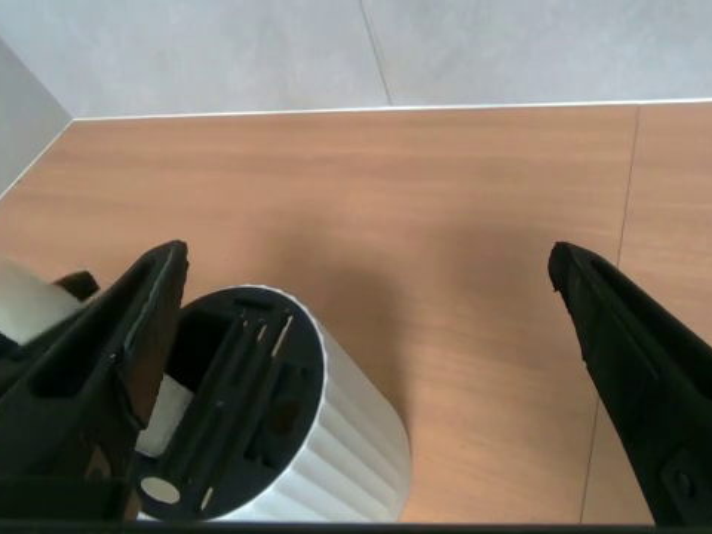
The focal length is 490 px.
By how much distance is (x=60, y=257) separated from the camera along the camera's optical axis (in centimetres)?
77.5

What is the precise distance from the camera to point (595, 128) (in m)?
0.550

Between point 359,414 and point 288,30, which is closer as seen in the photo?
point 359,414

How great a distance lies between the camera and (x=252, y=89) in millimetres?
723

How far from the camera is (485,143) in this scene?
590 millimetres

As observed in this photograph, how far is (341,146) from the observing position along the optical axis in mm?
689

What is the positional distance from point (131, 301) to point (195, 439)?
0.627 feet

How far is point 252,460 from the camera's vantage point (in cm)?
27.9

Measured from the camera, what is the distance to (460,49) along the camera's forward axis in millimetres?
557

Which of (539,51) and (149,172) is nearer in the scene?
(539,51)

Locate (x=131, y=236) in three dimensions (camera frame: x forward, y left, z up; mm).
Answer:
(738, 350, 48)

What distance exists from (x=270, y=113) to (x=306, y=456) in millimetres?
632

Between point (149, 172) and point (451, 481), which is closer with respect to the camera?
point (451, 481)

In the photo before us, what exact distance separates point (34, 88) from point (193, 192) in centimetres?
49.4

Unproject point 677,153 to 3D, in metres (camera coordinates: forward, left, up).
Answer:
(0.497, -0.323, 0.115)

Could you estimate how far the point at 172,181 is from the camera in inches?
31.51

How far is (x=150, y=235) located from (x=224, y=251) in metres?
0.161
